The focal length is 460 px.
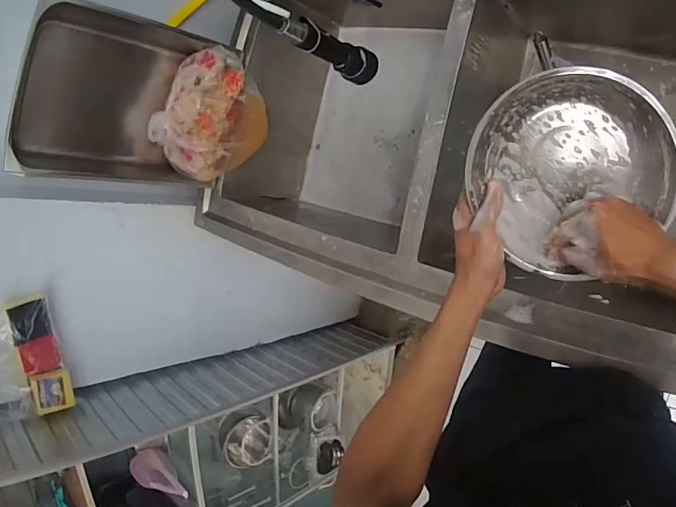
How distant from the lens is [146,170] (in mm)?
1058

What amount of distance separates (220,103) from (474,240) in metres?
0.713

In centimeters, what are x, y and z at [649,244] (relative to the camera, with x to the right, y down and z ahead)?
(29.3, -0.6, 35.7)

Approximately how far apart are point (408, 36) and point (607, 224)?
84.8cm

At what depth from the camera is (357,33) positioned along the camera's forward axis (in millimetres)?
1161

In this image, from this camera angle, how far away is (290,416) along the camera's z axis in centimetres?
150.4

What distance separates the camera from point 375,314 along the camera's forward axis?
81.50 inches

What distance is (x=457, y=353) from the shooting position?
462 mm

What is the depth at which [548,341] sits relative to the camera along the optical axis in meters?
0.596

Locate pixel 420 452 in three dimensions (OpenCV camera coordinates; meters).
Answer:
(0.073, 0.205, 0.432)

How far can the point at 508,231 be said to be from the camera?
494 mm

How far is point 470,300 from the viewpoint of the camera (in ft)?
1.502

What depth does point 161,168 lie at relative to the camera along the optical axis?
3.502ft

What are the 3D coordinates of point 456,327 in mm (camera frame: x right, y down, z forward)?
(122, 78, 459)
